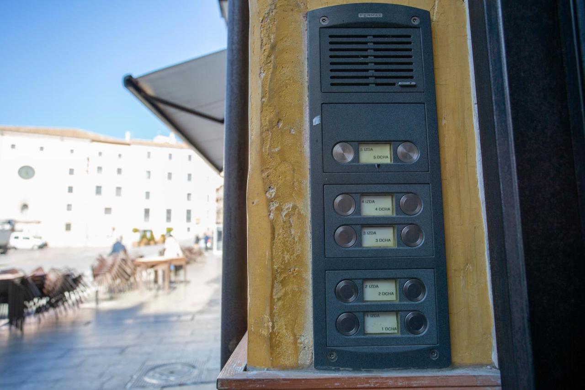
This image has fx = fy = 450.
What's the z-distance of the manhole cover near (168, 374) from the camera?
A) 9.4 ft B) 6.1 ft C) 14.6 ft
C) 14.6 ft

